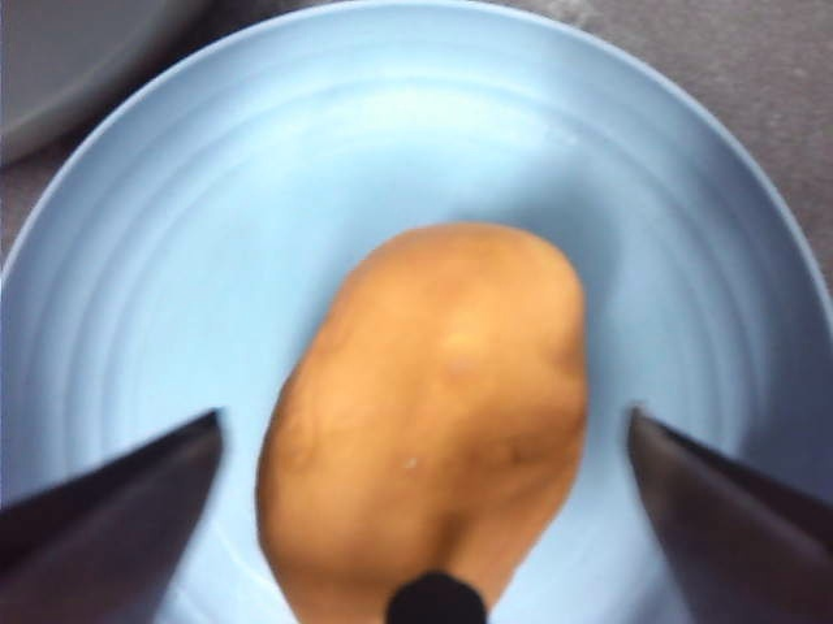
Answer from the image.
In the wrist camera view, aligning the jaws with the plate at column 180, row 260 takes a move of 6.7 cm to the left and 2.7 cm up.
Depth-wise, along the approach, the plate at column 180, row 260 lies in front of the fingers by 3.9 cm.
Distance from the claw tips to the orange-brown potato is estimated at 3.6 cm.
